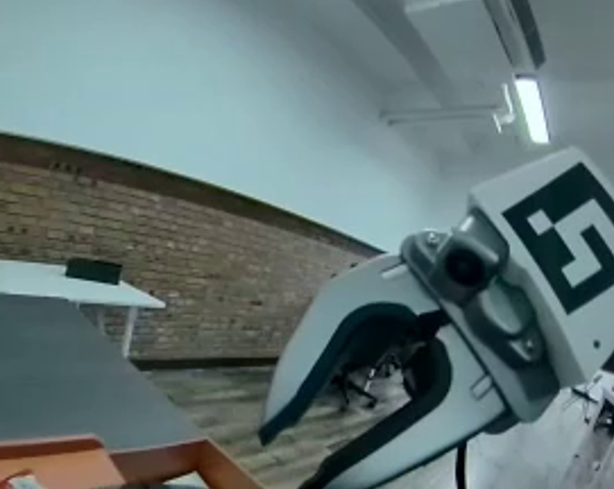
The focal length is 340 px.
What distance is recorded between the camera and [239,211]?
95.93 inches

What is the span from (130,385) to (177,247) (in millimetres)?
1740

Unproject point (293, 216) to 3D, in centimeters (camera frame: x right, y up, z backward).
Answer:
(-10.0, 21.9, -280.8)

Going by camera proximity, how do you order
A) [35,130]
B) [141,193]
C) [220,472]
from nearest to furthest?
[220,472] < [35,130] < [141,193]

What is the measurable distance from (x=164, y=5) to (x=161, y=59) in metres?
0.341

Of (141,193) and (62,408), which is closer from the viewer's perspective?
(62,408)

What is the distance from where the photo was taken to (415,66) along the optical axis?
10.287ft

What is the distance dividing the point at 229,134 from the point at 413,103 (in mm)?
2200

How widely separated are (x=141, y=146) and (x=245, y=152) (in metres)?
0.729

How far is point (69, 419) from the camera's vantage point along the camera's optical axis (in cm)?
29.5

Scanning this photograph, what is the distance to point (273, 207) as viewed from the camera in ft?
8.493

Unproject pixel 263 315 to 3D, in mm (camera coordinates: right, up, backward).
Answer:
(-326, -570, -2792)

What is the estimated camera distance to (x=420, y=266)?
18.5 centimetres

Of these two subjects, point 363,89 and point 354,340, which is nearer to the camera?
point 354,340

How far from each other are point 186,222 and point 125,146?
641 mm

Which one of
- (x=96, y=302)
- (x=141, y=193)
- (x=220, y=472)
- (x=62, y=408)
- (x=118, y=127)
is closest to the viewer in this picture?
(x=220, y=472)

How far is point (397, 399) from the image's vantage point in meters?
3.319

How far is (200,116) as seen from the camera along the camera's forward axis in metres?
1.981

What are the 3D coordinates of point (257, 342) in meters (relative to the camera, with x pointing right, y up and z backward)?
(-0.375, -0.803, -2.790)

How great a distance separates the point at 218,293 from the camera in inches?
94.08

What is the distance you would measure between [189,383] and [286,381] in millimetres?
2220

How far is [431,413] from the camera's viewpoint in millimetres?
142

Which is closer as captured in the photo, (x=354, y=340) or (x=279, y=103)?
(x=354, y=340)
